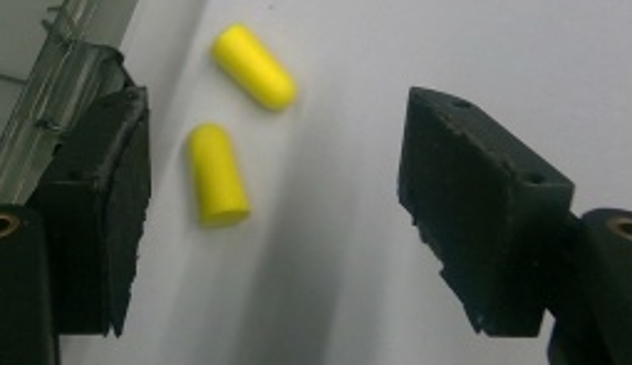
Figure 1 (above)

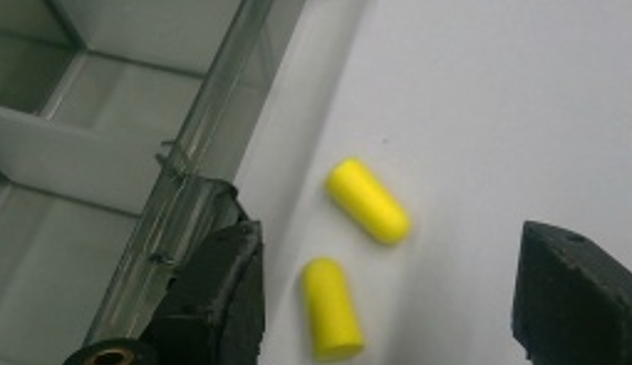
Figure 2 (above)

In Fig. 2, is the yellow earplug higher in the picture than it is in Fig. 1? no
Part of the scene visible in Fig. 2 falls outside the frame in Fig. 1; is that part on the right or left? left
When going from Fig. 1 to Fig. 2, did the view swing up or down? up
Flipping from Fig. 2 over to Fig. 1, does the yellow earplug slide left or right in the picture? left
